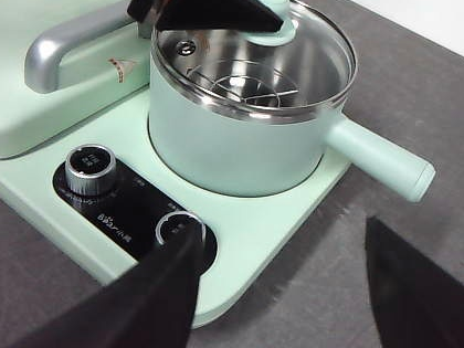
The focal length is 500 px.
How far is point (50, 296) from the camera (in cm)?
35.1
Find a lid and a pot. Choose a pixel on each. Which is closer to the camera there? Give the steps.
Lid: at (302, 52), depth ≈ 42.6 cm
Pot: at (245, 112), depth ≈ 32.5 cm
Depths: 32.5 < 42.6
Answer: pot
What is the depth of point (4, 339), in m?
0.325
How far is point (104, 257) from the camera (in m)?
0.322
